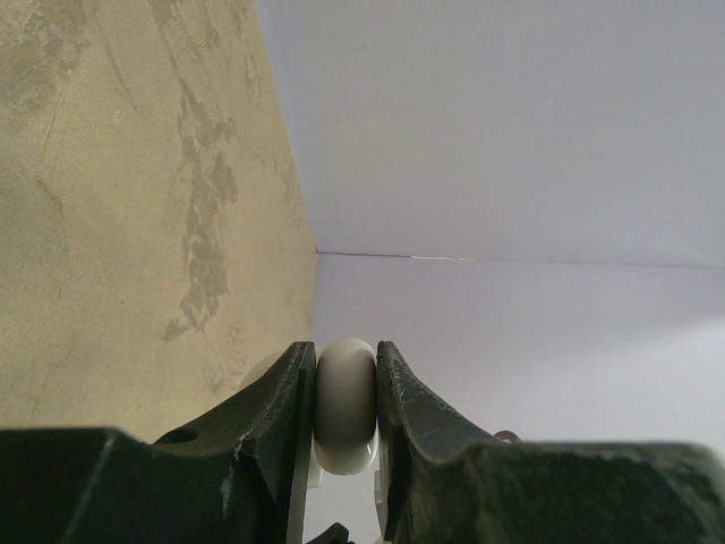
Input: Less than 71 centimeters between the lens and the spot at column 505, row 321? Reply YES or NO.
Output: NO
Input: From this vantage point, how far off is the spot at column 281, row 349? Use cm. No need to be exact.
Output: roughly 62 centimeters
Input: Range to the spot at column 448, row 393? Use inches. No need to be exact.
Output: roughly 34 inches
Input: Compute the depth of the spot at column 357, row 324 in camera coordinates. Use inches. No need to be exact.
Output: roughly 36 inches
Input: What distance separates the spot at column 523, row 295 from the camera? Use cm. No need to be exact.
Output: roughly 94 centimeters
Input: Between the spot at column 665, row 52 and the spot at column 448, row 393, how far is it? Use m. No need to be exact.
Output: roughly 0.63 meters
